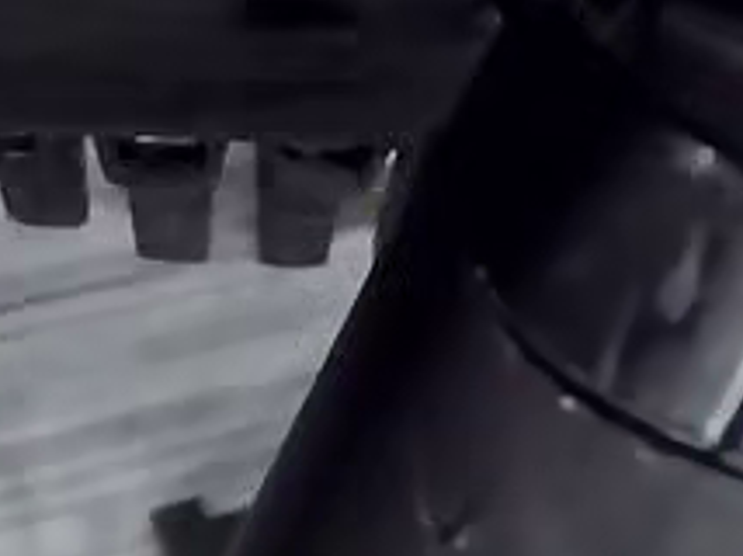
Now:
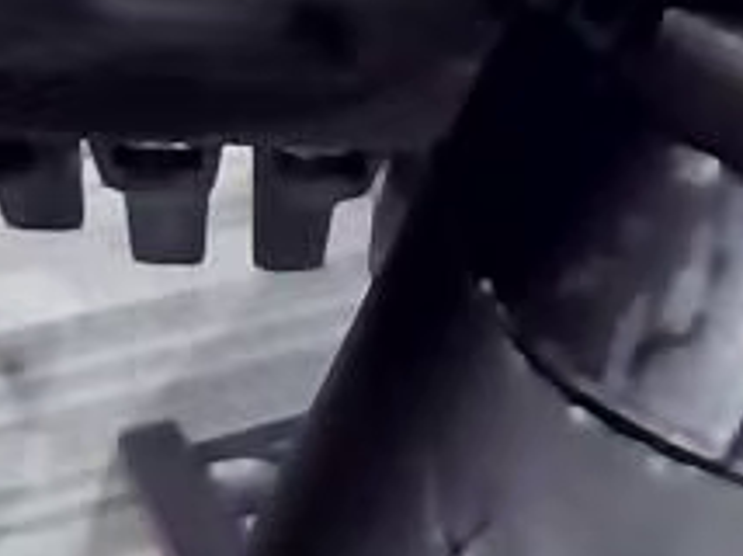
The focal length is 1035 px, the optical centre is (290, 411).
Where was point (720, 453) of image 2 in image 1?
moved
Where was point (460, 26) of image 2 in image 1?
on the gripper
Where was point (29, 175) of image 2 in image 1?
on the gripper
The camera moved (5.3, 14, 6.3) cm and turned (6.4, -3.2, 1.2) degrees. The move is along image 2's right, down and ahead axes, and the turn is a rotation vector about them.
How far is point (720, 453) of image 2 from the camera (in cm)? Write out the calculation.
In image 1: it moved, so can't triangulate
Estimated depth ≈ 5.3 cm
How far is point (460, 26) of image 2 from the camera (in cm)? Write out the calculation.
In image 1: it moves with the camera, so can't triangulate
Estimated depth ≈ 5.6 cm
